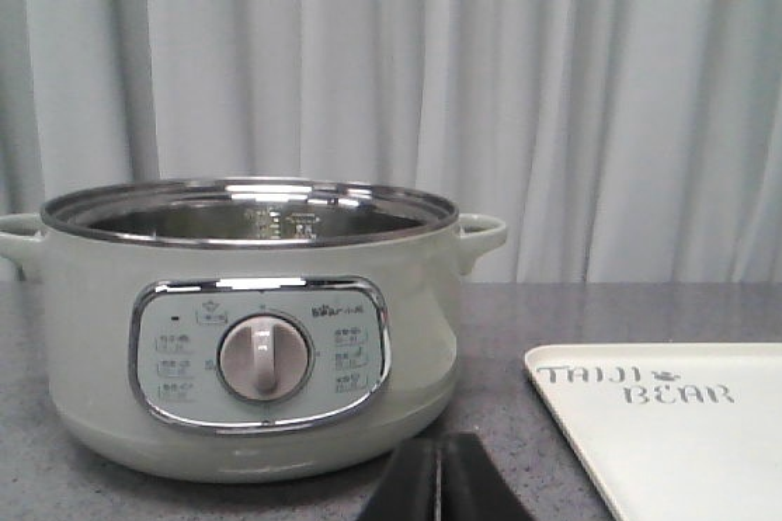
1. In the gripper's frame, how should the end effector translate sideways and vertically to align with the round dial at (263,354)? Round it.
Aligning the claw with the round dial at (263,354) in gripper coordinates takes 7 cm left and 6 cm down.
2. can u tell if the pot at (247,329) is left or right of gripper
I'd say left.
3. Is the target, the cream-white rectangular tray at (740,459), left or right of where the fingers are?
Right, as far as I can tell.
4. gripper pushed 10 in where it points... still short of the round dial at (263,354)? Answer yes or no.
No.
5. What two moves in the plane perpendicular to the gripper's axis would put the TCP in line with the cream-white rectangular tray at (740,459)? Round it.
Move the gripper 18 cm right and 16 cm down.
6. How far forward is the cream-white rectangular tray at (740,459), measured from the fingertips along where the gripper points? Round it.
24 cm from the fingertips.
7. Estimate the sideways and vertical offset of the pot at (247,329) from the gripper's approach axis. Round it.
To center the pot at (247,329) on the tool axis, the gripper moves 8 cm left and 5 cm down.
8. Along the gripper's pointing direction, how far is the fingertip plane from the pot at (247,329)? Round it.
About 19 cm.
